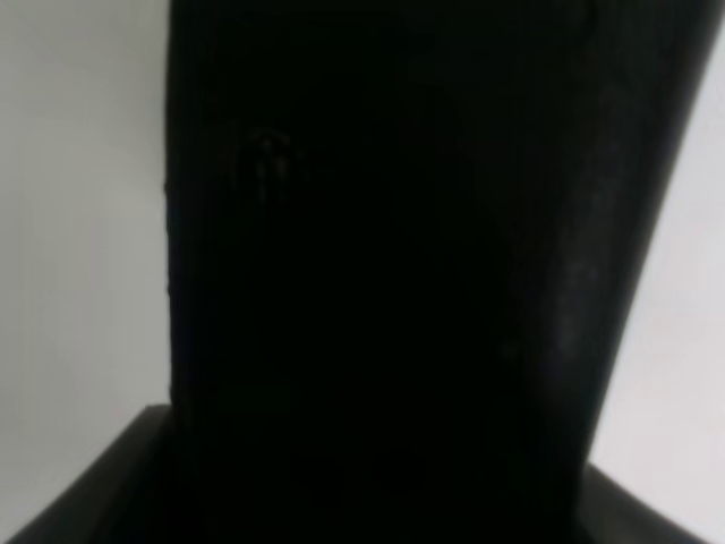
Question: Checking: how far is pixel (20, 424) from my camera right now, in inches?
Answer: Roughly 9.9 in

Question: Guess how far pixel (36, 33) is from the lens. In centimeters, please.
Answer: Roughly 22.0 cm

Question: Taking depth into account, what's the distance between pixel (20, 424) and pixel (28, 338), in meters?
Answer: Roughly 0.033 m

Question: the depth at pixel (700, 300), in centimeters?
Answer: Roughly 23.6 cm

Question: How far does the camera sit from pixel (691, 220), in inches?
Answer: Roughly 9.0 in

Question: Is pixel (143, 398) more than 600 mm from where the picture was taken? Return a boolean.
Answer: False

